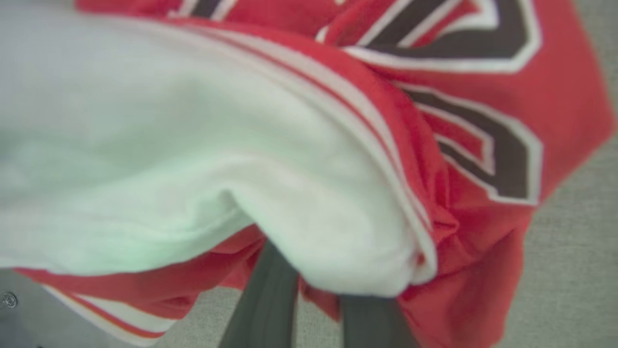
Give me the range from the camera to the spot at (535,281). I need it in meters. 0.102 meters
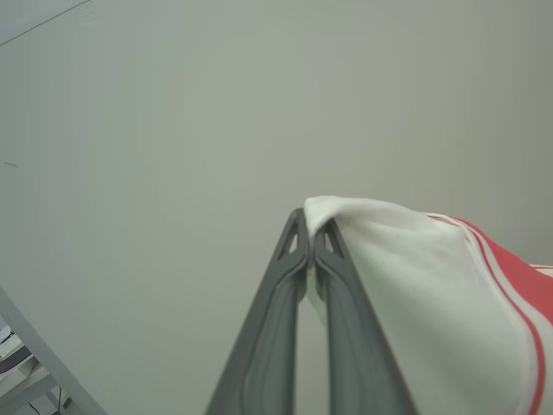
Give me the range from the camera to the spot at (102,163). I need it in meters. 0.395 meters
